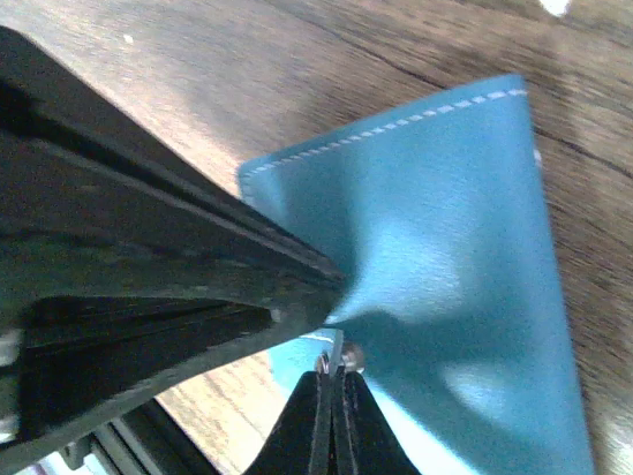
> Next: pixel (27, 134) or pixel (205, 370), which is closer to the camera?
pixel (27, 134)
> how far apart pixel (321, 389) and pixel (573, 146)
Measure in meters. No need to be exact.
~0.07m
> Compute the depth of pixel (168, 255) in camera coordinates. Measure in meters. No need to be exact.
~0.06m
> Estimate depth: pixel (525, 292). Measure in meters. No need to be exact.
~0.08m
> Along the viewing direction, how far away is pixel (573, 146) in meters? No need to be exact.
~0.08m
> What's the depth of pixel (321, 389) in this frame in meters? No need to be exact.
~0.08m
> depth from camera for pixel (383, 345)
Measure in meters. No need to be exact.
~0.10m
